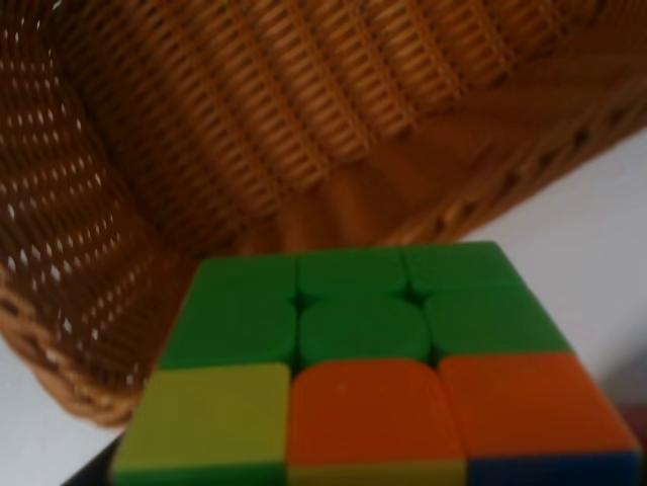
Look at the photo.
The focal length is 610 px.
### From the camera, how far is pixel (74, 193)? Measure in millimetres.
Around 244 mm

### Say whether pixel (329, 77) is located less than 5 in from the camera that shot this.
No

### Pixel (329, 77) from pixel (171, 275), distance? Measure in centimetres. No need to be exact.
Around 11 cm

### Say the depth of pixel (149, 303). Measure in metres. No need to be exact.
Around 0.24 m

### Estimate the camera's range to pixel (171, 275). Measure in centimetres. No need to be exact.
Around 26 cm

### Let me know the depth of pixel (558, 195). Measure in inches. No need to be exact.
Around 11 in

